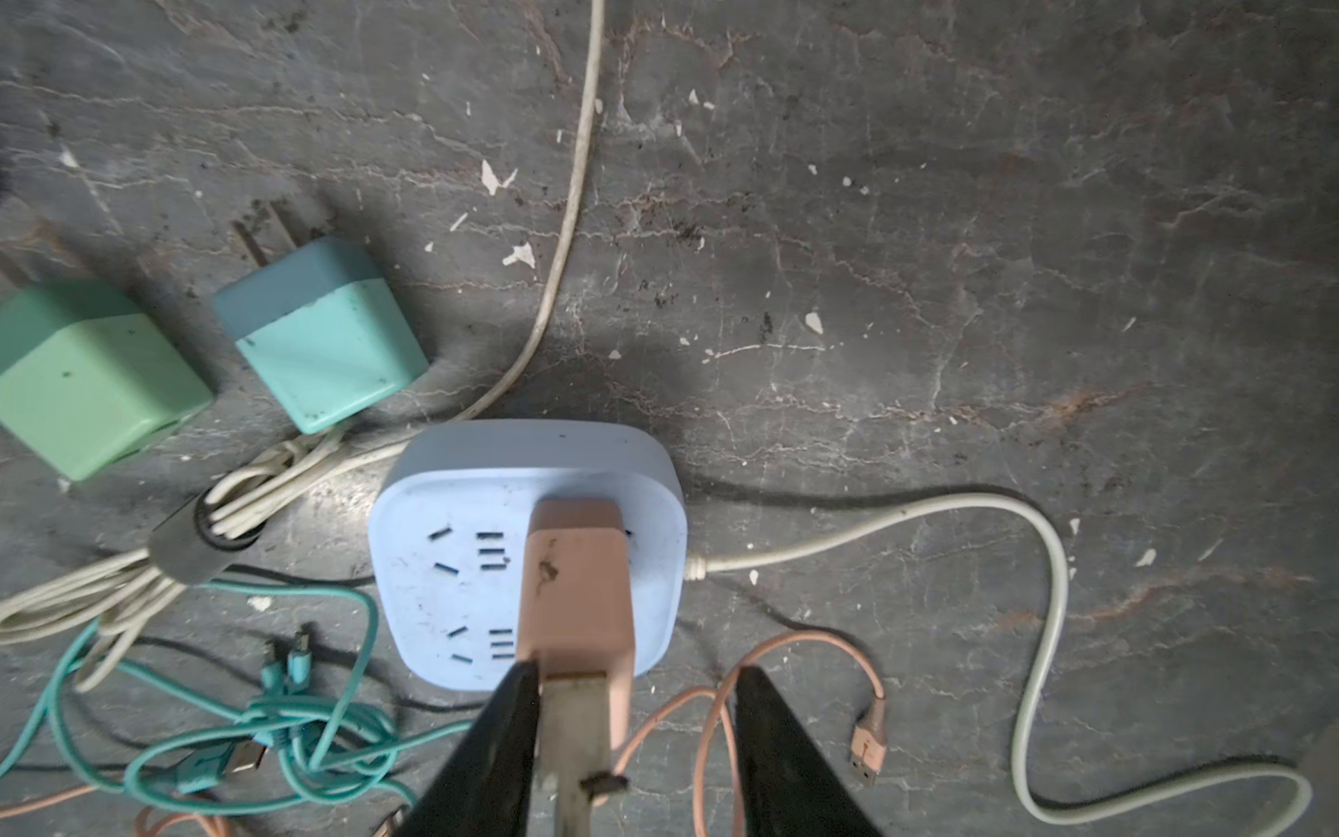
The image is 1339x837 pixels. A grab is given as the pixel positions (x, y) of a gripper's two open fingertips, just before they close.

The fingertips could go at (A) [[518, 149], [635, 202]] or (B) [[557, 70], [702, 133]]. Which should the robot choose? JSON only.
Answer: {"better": "A", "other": "misses"}

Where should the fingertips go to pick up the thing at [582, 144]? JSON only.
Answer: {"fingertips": [[501, 162], [647, 206]]}

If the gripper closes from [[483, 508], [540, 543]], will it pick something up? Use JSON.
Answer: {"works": false, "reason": "misses"}

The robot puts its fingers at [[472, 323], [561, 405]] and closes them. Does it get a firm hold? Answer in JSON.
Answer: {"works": true}

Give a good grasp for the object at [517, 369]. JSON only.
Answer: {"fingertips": [[485, 347], [536, 399]]}

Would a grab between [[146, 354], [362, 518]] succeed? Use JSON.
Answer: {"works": false, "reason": "misses"}

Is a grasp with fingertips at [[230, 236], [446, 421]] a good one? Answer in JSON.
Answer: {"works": true}

